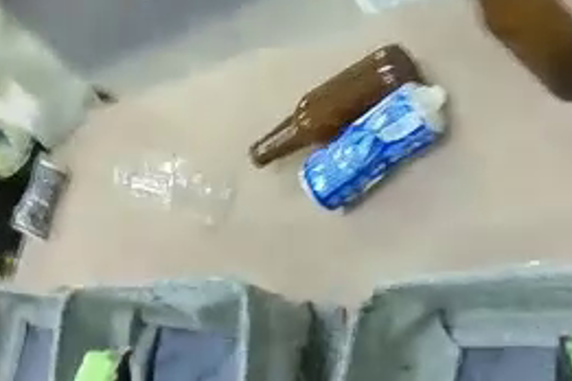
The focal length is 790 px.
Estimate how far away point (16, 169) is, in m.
1.26
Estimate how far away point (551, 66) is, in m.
0.55
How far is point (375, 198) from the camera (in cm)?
69.3
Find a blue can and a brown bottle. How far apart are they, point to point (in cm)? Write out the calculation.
Blue can: pixel (404, 123), depth ≈ 64.4 cm
Brown bottle: pixel (527, 14), depth ≈ 51.7 cm
Gap in the image plane ≈ 10.2 cm
Depth gap = 64.4 − 51.7 = 12.7 cm
Distance = √(gap in the image plane² + depth gap²) = √(10.2² + 12.7²) = 16.3 cm
